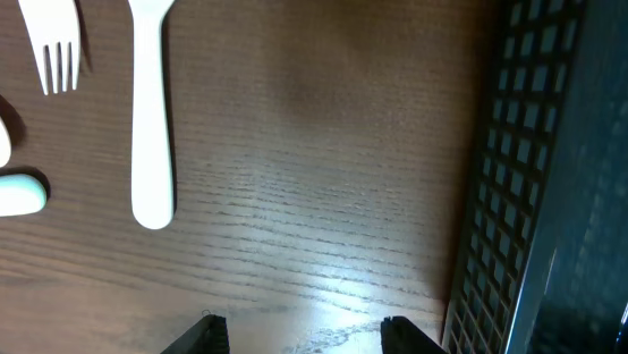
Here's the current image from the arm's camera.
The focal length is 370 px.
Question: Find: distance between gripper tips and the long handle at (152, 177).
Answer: 131 millimetres

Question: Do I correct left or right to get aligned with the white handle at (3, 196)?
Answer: left

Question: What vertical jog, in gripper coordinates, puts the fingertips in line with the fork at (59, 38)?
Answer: up: 67 millimetres

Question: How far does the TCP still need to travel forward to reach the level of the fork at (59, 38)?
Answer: 119 millimetres

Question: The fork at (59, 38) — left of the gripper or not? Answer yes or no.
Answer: yes

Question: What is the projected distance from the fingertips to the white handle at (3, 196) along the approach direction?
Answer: 107 millimetres

